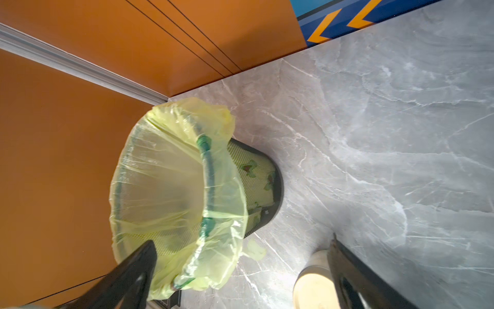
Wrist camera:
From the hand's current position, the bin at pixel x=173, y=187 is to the left.
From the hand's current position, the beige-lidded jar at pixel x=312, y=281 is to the right.
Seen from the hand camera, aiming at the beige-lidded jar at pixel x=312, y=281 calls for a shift down.
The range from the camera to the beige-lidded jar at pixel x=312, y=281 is twenty-five centimetres.
